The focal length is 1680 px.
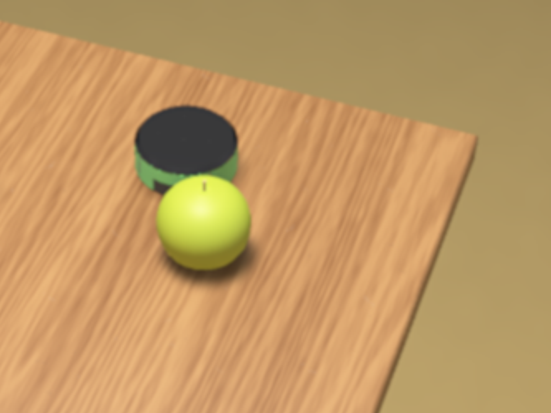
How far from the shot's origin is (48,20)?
9.196 feet

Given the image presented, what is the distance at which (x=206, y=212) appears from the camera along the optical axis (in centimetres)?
126.1

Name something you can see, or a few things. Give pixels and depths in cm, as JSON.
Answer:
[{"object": "can", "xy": [184, 147], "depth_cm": 135.6}]

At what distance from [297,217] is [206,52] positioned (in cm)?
143.6

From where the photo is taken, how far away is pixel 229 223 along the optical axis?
1266 millimetres

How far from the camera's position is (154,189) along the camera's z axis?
4.462ft

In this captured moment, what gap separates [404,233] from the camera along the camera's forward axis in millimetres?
1345

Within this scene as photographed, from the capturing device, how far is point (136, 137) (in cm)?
136.5

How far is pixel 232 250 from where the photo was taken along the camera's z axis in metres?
1.28

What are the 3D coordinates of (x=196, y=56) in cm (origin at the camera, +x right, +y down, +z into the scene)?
(-13.0, -24.4, 274.8)

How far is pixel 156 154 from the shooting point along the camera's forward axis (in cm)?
134.9

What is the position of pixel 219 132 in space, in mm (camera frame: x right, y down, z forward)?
(-46, -60, 1371)
